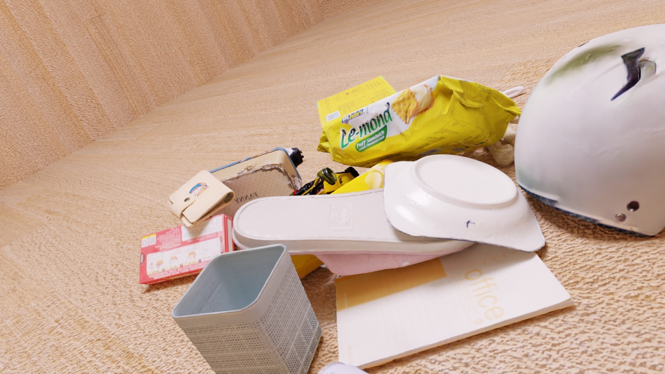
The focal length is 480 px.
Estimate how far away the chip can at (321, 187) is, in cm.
60.5
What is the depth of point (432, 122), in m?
0.619
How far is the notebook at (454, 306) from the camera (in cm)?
46.9
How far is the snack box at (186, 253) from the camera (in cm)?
70.5
